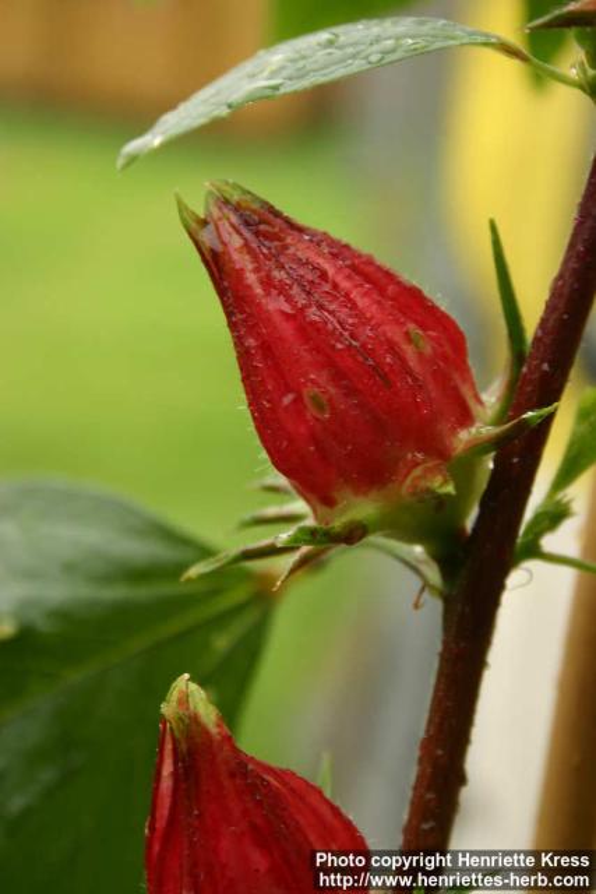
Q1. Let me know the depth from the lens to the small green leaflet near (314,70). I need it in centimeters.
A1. about 21.9 cm

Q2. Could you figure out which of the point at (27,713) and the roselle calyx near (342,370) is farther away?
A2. the point at (27,713)

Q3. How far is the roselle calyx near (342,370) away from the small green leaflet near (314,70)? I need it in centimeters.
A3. about 3.2 cm

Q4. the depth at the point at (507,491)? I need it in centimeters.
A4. about 21.6 cm

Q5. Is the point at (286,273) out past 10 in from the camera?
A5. no

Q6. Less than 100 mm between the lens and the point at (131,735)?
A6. no

